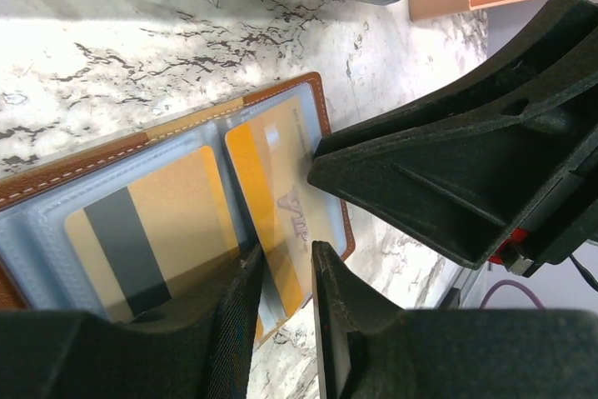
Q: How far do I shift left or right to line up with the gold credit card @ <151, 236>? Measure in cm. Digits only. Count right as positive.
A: -3.8
